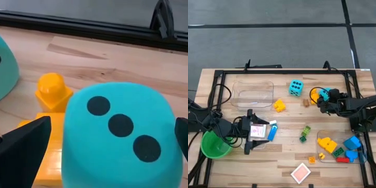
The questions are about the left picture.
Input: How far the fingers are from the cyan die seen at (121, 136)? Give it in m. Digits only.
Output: 0.009
